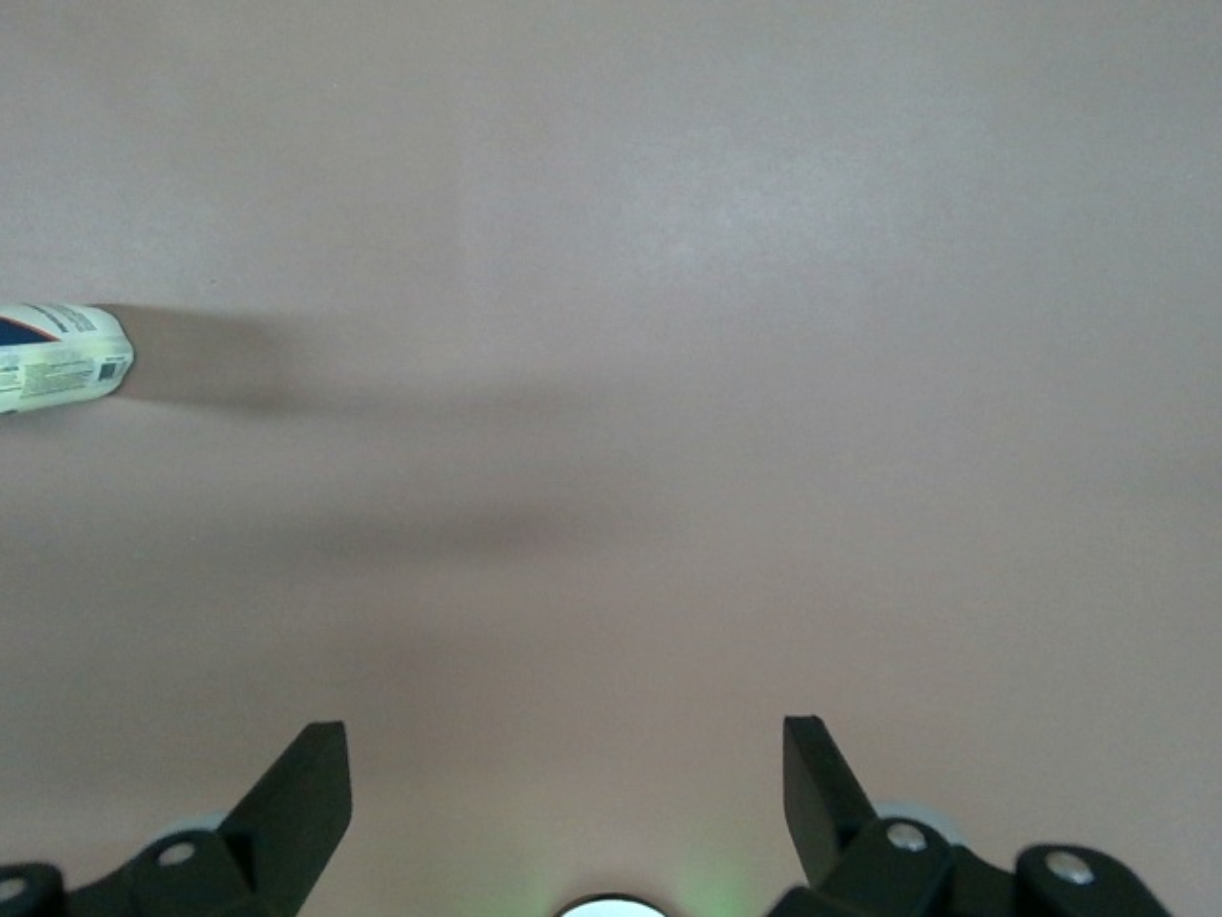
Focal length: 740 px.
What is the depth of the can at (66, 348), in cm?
54.4
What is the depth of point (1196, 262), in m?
0.57
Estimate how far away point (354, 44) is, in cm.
52.8
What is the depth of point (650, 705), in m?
0.65
